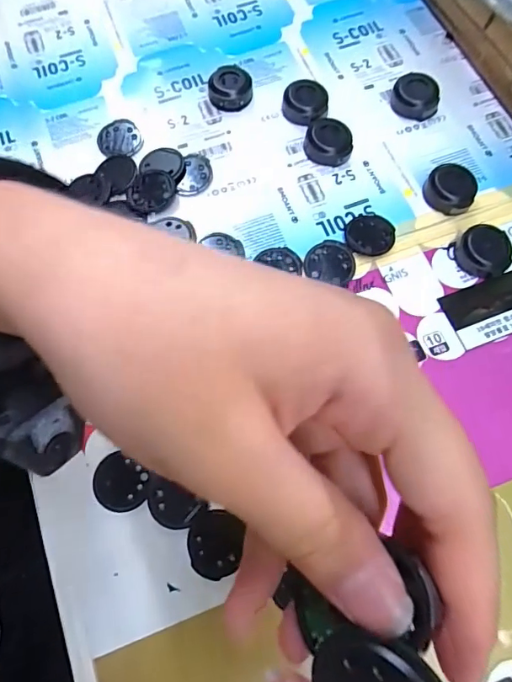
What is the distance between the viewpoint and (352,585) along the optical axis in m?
0.096

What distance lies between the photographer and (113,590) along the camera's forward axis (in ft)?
0.752

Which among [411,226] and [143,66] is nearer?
[411,226]

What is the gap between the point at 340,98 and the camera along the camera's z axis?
0.327 meters

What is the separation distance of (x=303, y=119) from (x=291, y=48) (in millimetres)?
74

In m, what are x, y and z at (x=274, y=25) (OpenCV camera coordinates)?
(0.013, -0.232, 0.353)

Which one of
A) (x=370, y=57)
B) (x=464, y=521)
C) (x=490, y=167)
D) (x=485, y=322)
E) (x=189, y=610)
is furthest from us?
(x=370, y=57)

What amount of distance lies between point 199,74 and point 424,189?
179mm

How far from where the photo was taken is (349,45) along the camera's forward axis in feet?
1.132

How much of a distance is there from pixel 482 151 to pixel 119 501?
0.999 feet

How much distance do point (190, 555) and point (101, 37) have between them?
361 mm

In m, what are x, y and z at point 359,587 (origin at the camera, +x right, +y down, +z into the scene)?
(0.020, 0.048, 0.095)

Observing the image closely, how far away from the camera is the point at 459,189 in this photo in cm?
28.7

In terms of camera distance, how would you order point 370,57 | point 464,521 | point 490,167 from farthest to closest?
point 370,57 > point 490,167 > point 464,521

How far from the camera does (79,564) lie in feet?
0.760

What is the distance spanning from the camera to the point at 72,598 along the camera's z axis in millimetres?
228

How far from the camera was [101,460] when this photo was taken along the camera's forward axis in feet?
0.817

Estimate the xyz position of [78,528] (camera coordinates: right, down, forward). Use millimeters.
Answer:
(-86, 91, 236)

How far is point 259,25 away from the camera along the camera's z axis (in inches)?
14.04

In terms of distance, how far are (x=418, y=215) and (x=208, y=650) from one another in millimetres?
260

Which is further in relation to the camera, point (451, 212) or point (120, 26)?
point (120, 26)

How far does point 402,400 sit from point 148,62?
34.6 centimetres

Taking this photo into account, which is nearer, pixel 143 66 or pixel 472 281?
pixel 472 281
